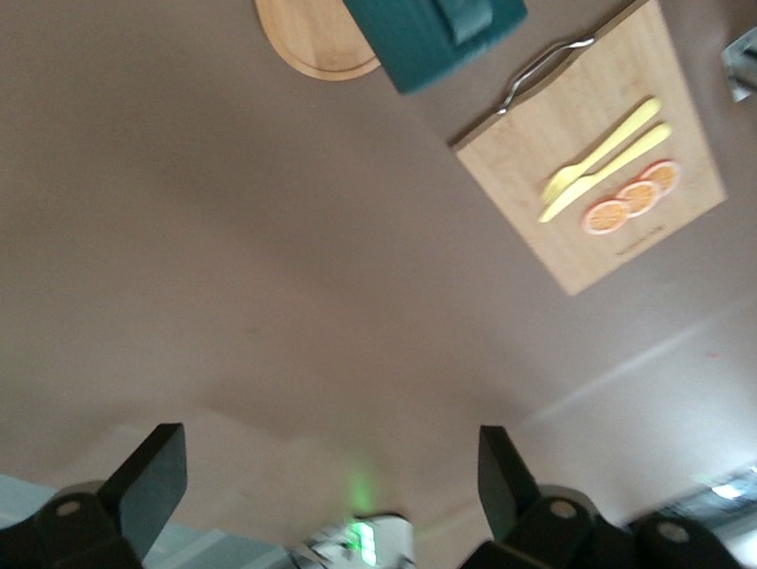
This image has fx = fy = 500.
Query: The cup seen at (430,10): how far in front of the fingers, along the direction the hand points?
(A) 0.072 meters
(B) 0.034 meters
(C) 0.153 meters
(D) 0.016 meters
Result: (A) 0.072 meters
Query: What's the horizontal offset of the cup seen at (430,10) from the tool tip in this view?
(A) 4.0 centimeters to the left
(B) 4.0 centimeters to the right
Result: (B) 4.0 centimeters to the right
